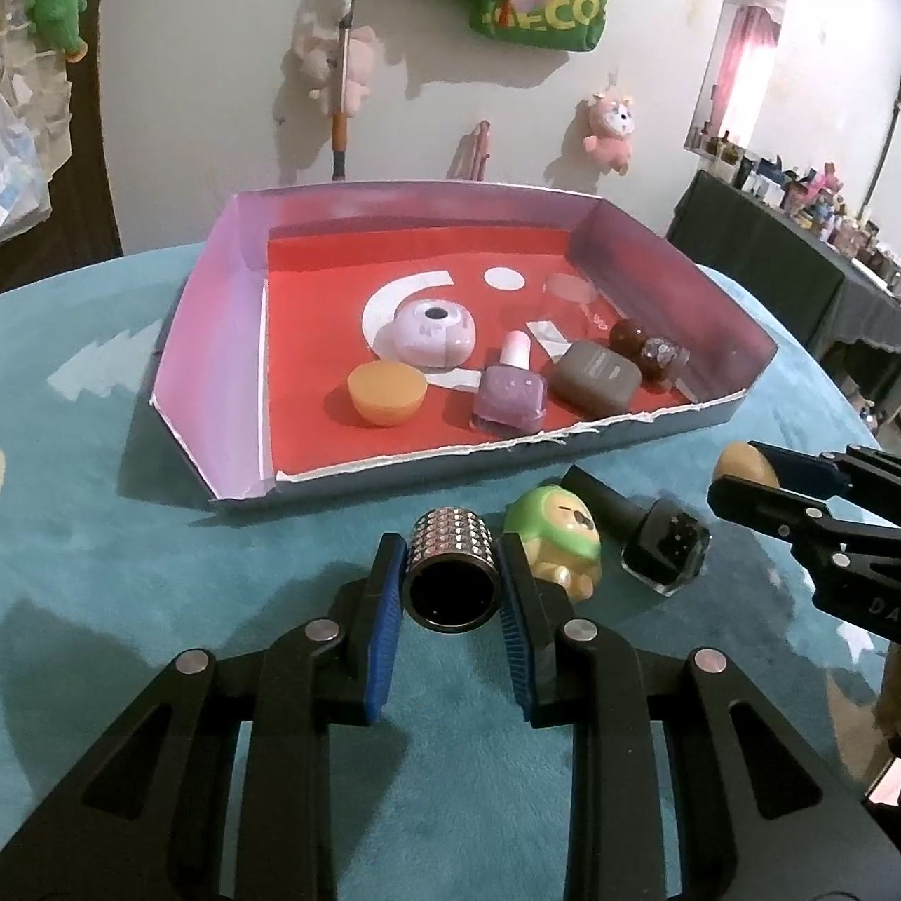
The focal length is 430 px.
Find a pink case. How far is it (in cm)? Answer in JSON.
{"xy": [432, 332], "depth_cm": 22.6}
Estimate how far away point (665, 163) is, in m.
1.07
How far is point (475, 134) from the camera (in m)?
0.97
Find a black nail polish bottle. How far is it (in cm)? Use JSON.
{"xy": [659, 544], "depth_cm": 16.4}
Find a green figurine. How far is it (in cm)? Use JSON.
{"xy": [557, 540], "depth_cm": 14.4}
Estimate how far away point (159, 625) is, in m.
0.13
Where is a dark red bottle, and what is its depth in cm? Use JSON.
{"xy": [648, 348], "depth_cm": 25.3}
